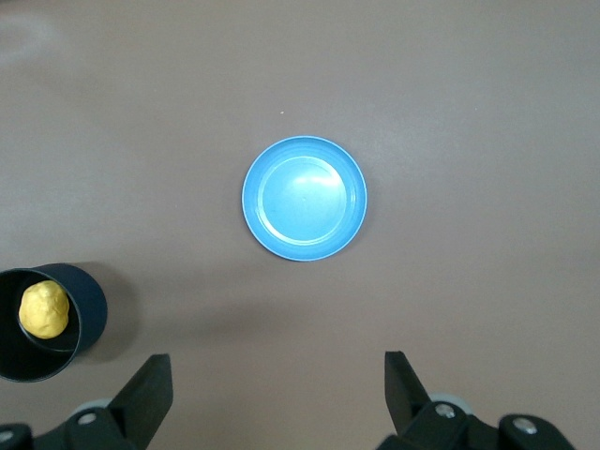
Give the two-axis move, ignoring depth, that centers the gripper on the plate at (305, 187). Right by 0.020 m and up by 0.072 m
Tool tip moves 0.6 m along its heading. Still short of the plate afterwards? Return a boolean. False
